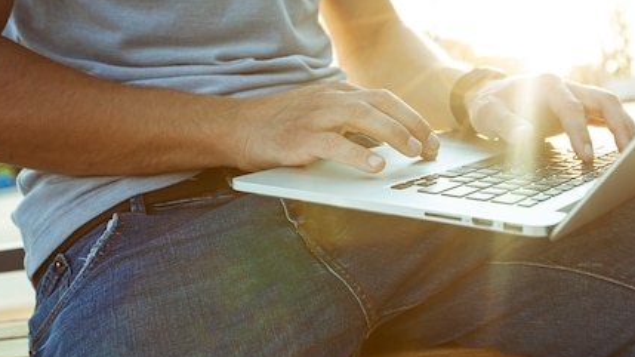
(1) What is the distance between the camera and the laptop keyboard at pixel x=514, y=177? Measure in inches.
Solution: approximately 40.4 in
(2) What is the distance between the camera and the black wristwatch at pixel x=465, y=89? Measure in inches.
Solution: approximately 47.9 in
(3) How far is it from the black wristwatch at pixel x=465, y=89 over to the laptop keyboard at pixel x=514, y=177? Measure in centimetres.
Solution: approximately 20.7 cm
